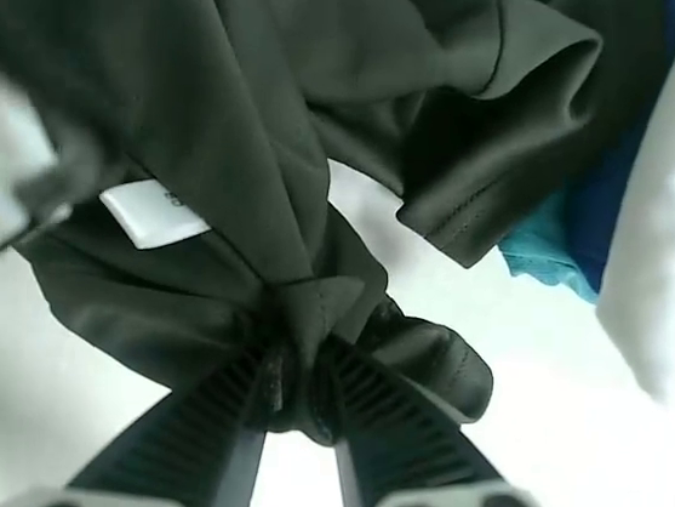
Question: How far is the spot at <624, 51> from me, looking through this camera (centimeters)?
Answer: 15.3cm.

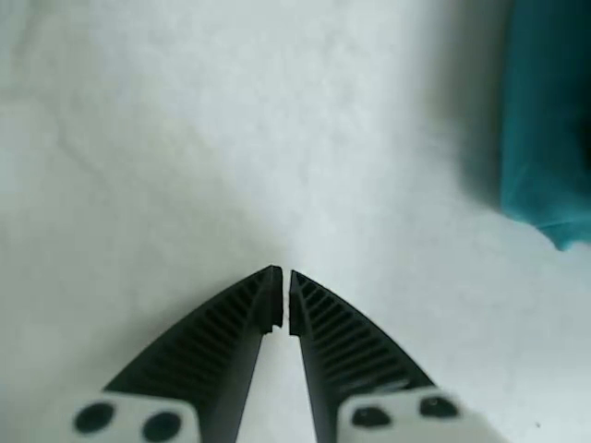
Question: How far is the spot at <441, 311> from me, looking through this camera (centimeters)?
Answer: 13.8cm.

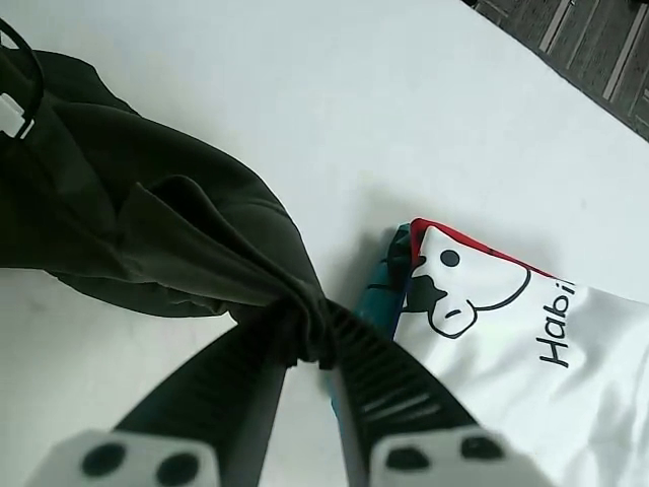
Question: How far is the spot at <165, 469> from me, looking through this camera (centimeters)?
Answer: 7.1cm.

